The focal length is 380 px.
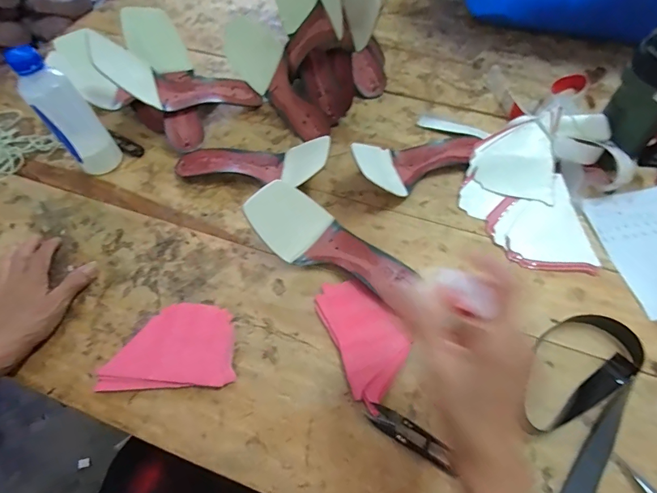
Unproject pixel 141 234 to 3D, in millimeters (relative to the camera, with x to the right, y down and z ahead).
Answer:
(-247, -15, 518)

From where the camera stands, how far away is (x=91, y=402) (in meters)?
0.405

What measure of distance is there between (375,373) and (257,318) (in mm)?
149

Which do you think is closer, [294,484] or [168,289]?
[294,484]

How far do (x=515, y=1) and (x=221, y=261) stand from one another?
0.715m

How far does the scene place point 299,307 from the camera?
453 millimetres

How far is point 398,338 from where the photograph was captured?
0.414m

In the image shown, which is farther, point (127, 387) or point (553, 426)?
point (127, 387)

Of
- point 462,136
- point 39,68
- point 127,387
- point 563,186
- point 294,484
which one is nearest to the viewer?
point 294,484

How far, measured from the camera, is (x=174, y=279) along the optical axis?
1.573ft

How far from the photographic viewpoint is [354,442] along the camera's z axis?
0.375m

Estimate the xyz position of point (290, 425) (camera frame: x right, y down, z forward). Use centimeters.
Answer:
(-3.7, 18.0, 38.6)

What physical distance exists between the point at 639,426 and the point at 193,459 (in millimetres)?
443

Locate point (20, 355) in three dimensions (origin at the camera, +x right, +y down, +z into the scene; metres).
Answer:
(-0.319, 0.112, 0.411)

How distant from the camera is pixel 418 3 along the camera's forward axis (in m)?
0.831

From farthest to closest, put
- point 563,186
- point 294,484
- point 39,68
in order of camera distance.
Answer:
point 563,186
point 39,68
point 294,484

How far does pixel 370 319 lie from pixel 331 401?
97 millimetres

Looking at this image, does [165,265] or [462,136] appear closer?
[165,265]

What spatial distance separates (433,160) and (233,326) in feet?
1.190

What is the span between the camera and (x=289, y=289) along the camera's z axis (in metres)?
0.467

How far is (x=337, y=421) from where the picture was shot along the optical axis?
0.386 metres

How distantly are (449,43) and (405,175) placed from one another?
37.5 centimetres

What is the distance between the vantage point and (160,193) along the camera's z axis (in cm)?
55.8
